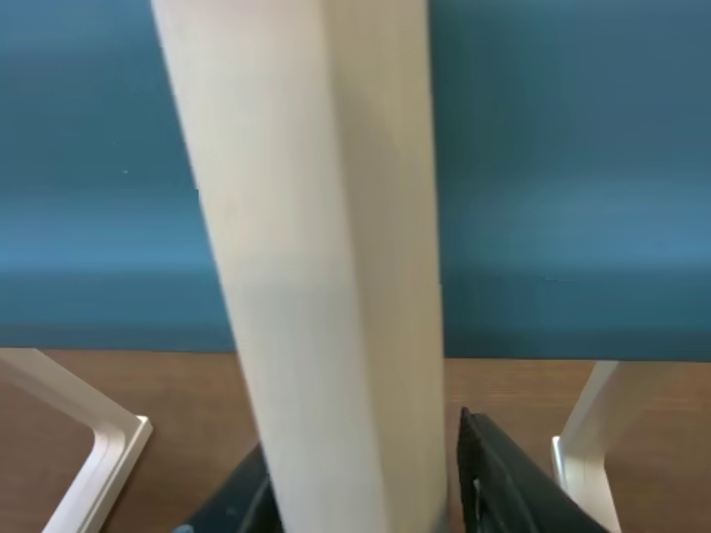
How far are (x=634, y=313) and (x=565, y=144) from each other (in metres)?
0.030

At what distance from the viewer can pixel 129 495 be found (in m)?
0.311

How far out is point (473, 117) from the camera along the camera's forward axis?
0.242 feet

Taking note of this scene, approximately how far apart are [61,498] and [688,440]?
0.390m

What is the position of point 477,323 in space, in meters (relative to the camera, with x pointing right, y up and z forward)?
(0.021, -0.010, 0.083)

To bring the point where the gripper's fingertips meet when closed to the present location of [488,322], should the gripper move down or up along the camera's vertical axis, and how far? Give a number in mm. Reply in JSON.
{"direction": "up", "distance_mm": 22}

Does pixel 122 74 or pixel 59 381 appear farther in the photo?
pixel 59 381

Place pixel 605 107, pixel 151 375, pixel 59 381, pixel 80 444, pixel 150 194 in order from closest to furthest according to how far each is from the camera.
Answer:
1. pixel 605 107
2. pixel 150 194
3. pixel 59 381
4. pixel 80 444
5. pixel 151 375

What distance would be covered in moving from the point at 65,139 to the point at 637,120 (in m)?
0.096

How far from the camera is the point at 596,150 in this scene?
71mm

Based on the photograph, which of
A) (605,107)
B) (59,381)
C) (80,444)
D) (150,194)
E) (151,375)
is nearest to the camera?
(605,107)

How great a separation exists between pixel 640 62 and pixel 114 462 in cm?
34.5

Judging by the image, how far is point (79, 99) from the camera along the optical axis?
8.6cm

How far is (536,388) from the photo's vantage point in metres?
0.326

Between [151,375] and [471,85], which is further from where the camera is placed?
[151,375]

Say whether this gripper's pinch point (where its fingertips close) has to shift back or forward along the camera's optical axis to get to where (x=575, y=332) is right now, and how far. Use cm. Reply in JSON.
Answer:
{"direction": "back", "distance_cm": 1.9}

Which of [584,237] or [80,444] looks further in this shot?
[80,444]

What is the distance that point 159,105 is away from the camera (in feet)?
0.273

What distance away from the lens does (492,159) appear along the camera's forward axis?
0.075 metres

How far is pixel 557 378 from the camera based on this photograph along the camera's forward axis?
0.330 metres

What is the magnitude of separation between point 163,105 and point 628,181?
0.249 ft

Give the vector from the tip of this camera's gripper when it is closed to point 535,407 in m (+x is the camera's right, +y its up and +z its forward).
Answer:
(0.114, -0.063, 0.216)

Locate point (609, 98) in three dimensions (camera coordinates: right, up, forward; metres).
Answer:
(0.037, 0.025, 0.069)

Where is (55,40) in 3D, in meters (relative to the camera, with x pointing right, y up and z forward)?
(-0.049, 0.037, 0.083)

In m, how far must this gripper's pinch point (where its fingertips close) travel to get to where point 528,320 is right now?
0.036

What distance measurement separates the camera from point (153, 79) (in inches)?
3.20

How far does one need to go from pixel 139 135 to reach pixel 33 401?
1.258ft
